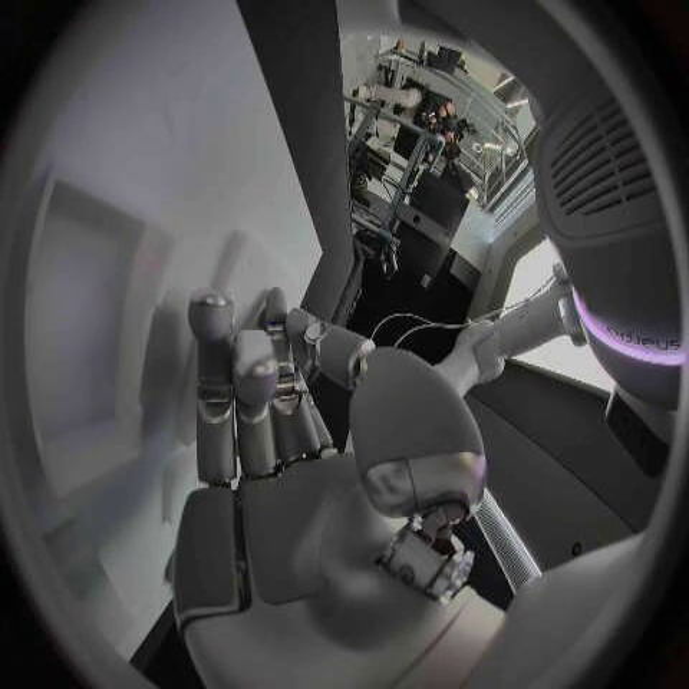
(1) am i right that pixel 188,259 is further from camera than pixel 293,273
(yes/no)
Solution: no
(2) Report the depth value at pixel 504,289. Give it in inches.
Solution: 79.0 inches
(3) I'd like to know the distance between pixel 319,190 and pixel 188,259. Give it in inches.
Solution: 5.5 inches
